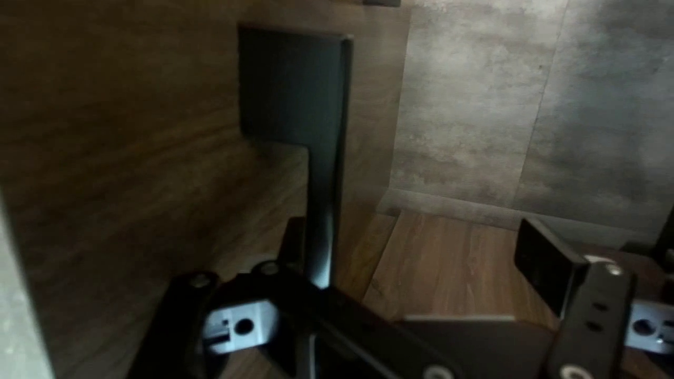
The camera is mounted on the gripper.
When you look at this photo, can you tell me which of the two, the surface at (588, 96) or the surface at (258, 298), is positioned farther away from the camera that took it? Answer in JSON.
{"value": "surface at (588, 96)"}
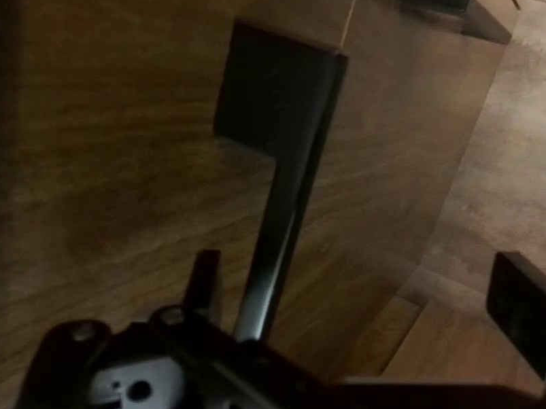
When you look at this photo, can you tell me which of the two, the surface at (213, 287) or the surface at (314, 259), is positioned farther away from the camera that took it? Answer in JSON.
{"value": "surface at (314, 259)"}
